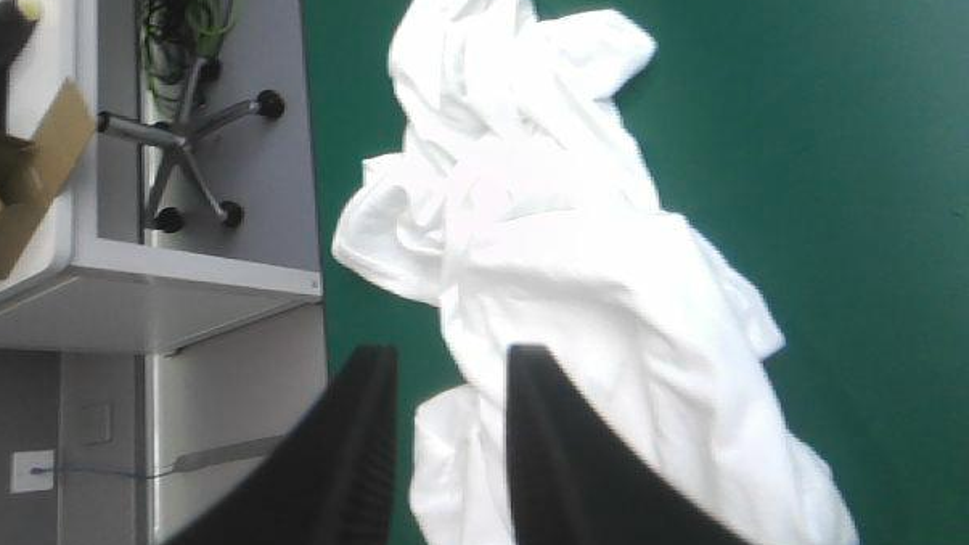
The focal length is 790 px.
- State the lateral offset of the cloth located at 513,216 with respect to the gripper tips. (in millimeters) Use signs: + is right.
= 33
- Compute the distance along the gripper's forward axis from the finger tips to the cloth located at 513,216. (in millimeters)
= 261
